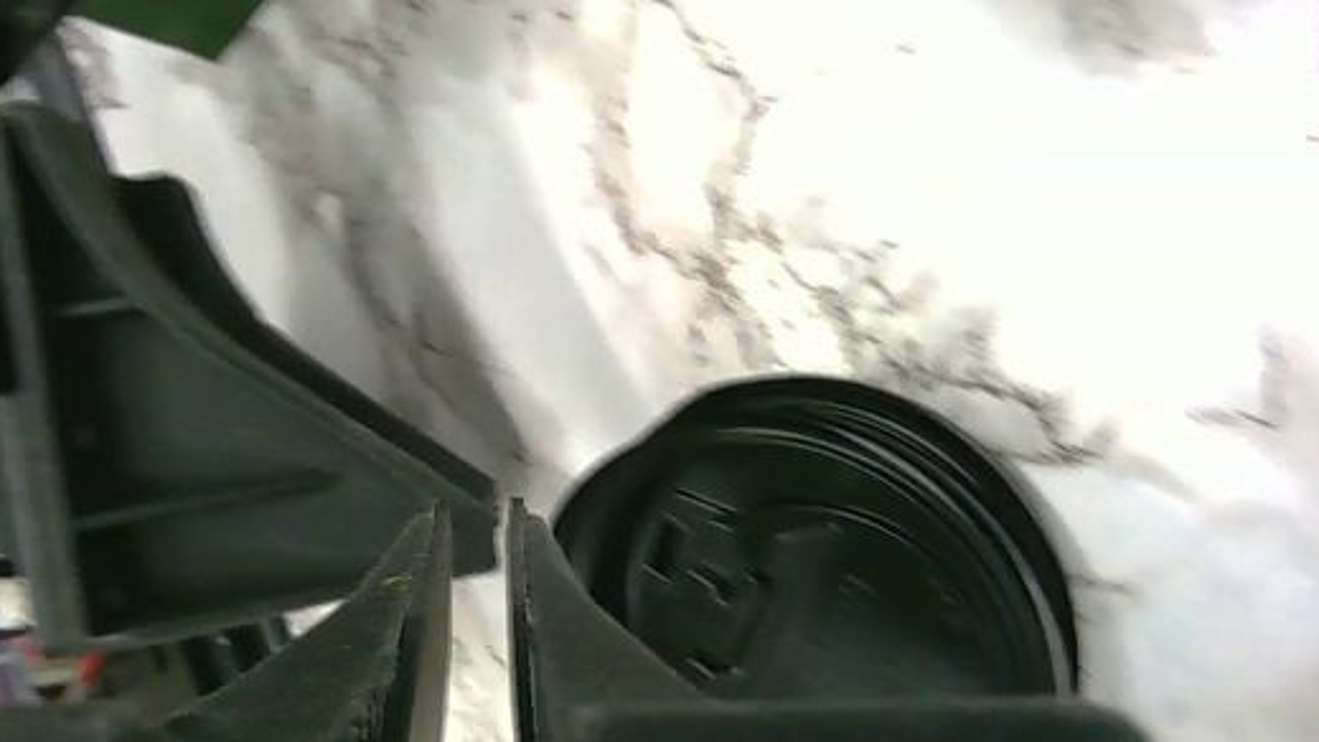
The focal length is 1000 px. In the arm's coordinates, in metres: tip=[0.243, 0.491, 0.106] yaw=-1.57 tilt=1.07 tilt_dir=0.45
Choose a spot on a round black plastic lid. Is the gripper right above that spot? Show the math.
Round black plastic lid: at (809, 539)
Going straight down, the gripper lands at: (673, 515)
Error right in the image ≈ 0.026 m
Error up in the image ≈ -0.003 m
Image right, in the arm's axes = (cos(yaw), sin(yaw)) = (cos(-1.57), sin(-1.57)) = (0.001, -1.000)
Image up, in the arm's axes = (-sin(yaw), cos(yaw)) = (1.000, 0.001)
Move = error right × image right + error up × image up = 0.026 × (0.001, -1.000) + (-0.003) × (1.000, 0.001) = (-0.003, -0.026) m
New position = tip + move = (0.243, 0.491) + (-0.003, -0.026) = (0.240, 0.465) m
Length of the move = √((-0.003)² + (-0.026)²) = 0.026 m
Lined up (within 0.02 m)? 0.026 ≥ 0.02, so no
